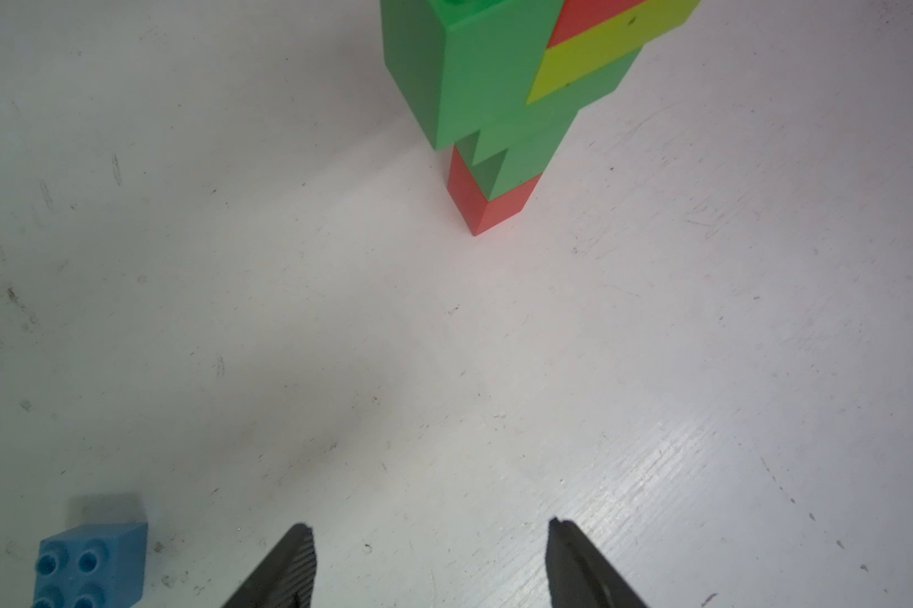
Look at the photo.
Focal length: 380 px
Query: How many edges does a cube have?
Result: A cube has twelve edges.
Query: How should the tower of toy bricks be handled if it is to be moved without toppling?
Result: It should be gripped gently and moved slowly while being kept upright.
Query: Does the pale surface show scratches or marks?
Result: Yes, it does.
Query: How far do I need to slide sideways to line up with the small blue brick at (86, 574)? Answer in inches.
Result: 5.6 inches to the left
Query: In the approach direction, what's the distance between the fingertips and the small blue brick at (86, 574)? Answer in inches.
Result: 1.2 inches
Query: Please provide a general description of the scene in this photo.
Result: A scuffed, pale surface is viewed from above, with a stack of green, red and yellow toy bricks at the top and a separate blue studded brick in the lower left corner. Two dark gripper fingers are visible at the bottom edge, with nothing held between them.
